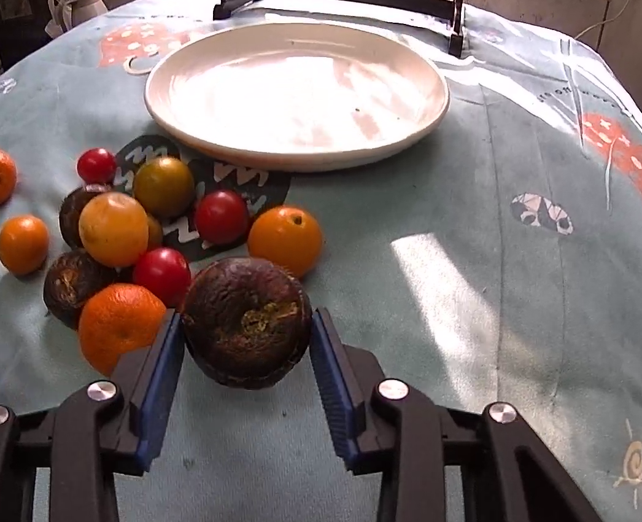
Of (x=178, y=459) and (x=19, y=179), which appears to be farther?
(x=19, y=179)

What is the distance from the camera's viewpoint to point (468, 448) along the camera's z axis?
74 millimetres

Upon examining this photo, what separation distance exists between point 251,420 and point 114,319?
7.3 centimetres

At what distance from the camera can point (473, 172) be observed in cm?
25.3

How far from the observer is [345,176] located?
242 millimetres

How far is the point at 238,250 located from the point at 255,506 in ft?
0.450

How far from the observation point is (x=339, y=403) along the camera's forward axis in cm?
8.5

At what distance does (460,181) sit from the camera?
0.809 feet

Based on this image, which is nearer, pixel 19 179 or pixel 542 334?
pixel 542 334

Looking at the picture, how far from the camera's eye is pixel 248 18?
0.444 m

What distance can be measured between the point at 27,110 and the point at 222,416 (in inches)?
15.13

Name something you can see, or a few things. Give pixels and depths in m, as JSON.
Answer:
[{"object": "light blue tablecloth", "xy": [561, 302], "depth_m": 0.187}]

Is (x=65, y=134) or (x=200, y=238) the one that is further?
(x=65, y=134)

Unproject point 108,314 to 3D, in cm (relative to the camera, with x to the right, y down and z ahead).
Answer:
(-8.7, 2.4, 14.0)

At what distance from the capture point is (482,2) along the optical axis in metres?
0.841

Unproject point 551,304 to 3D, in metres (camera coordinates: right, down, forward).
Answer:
(0.133, 0.027, 0.186)

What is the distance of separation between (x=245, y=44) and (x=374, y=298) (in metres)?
0.311

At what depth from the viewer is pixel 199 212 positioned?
201 millimetres
